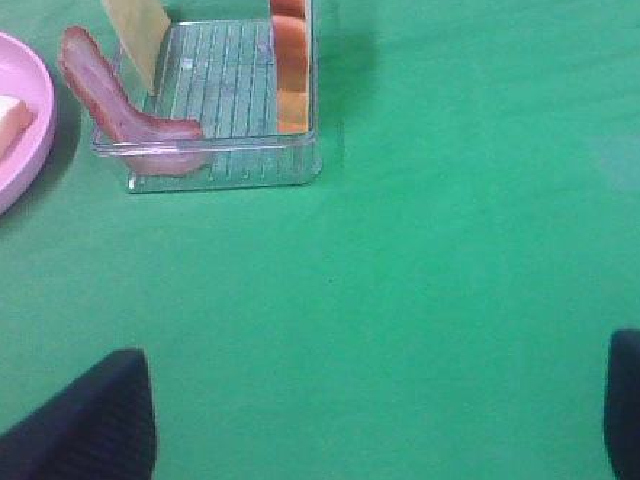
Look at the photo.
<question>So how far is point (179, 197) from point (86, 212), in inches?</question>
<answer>approx. 2.2 in</answer>
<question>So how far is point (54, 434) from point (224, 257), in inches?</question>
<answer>approx. 13.4 in</answer>
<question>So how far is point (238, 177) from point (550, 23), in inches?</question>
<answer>approx. 10.6 in</answer>
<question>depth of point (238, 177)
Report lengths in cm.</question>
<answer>approx. 46.2 cm</answer>
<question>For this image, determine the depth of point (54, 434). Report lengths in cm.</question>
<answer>approx. 9.2 cm</answer>
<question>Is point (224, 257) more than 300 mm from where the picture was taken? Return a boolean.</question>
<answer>true</answer>
